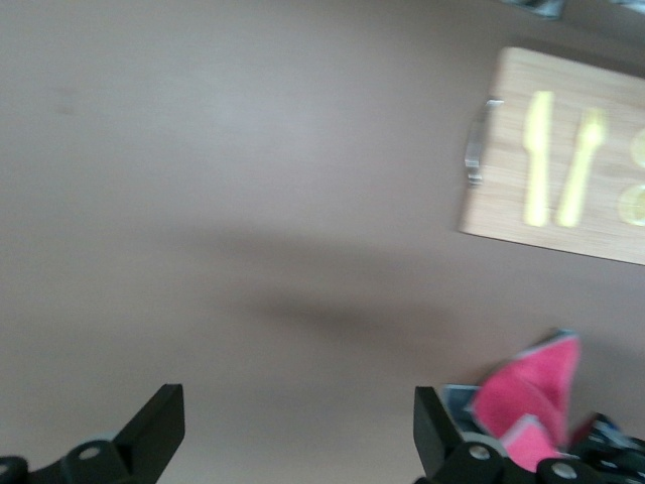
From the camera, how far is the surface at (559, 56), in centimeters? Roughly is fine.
51 cm
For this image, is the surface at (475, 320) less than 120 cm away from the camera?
yes
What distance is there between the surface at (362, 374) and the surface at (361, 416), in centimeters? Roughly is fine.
7 cm
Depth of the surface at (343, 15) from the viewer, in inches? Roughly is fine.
18 in
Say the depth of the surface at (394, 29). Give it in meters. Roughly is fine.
0.47 m
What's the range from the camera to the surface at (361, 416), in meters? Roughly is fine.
0.57 m
